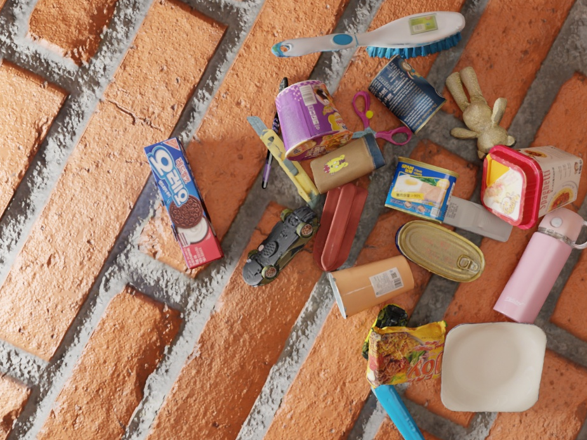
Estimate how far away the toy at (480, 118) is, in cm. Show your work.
Endpoints: (463, 68), (483, 158)
Real size: about 15.2 cm
Size in pixels = sqrt((483 - 463)^2 + (158 - 68)^2) = 92 px
Focal length: about 580 px
Distance from the camera = focal length * real size / size in pixels = 580 * 15.2 / 92 = 95.8 cm
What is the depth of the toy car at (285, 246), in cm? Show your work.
Endpoints: (310, 207), (247, 284)
Real size: about 15.9 cm
Size in pixels = sqrt((310 - 247)^2 + (284 - 207)^2) = 99 px
Distance from the camera = focal length * real size / size in pixels = 580 * 15.9 / 99 = 93.2 cm
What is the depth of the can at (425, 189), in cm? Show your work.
Endpoints: (392, 179), (449, 196)
Real size: about 9.7 cm
Size in pixels = sqrt((449 - 392)^2 + (196 - 179)^2) = 59 px
Distance from the camera = focal length * real size / size in pixels = 580 * 9.7 / 59 = 95.4 cm
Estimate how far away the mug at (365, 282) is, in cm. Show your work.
Endpoints: (334, 297), (412, 272)
Real size: about 13.0 cm
Size in pixels = sqrt((412 - 334)^2 + (297 - 272)^2) = 82 px
Distance from the camera = focal length * real size / size in pixels = 580 * 13.0 / 82 = 92.0 cm
